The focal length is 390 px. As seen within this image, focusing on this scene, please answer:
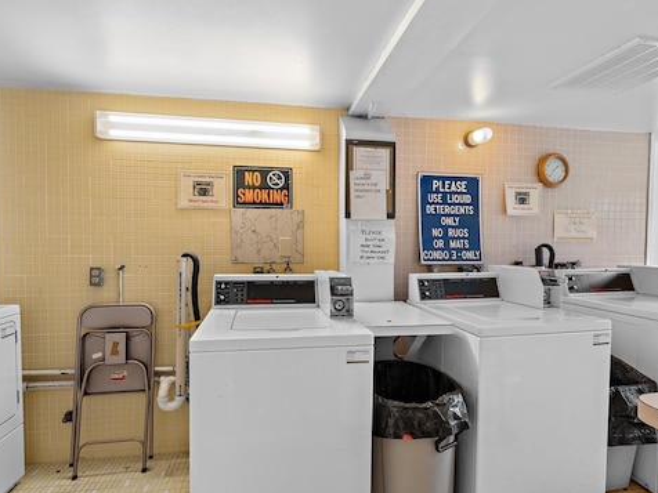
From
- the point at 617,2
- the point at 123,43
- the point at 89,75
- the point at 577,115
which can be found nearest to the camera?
the point at 617,2

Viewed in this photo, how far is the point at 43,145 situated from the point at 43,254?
27.9 inches

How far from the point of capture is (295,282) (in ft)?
7.92

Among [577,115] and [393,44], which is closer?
[393,44]

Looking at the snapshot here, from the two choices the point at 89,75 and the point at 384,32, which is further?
the point at 89,75

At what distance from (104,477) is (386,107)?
9.83ft

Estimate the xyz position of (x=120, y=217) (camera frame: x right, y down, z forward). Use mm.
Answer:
(-1398, -191, 2597)

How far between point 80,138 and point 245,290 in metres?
1.50

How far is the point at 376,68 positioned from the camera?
215 cm

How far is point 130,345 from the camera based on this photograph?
251 cm

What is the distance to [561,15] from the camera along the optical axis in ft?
5.72

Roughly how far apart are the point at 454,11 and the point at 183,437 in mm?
2904

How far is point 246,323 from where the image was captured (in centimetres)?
189

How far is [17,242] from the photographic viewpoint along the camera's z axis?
249 centimetres

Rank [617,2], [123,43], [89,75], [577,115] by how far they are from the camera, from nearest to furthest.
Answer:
[617,2] < [123,43] < [89,75] < [577,115]

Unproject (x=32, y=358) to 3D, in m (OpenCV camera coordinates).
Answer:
(-1.94, 0.73, 2.49)

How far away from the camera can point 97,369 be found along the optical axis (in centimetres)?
244

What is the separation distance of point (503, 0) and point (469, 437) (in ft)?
6.49

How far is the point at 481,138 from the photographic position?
2.94m

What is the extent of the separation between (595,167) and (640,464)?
2.25m

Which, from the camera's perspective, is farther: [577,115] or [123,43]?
[577,115]

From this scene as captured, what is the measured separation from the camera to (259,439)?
1585 millimetres

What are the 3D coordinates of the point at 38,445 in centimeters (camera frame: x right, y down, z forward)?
(-192, 132, 249)
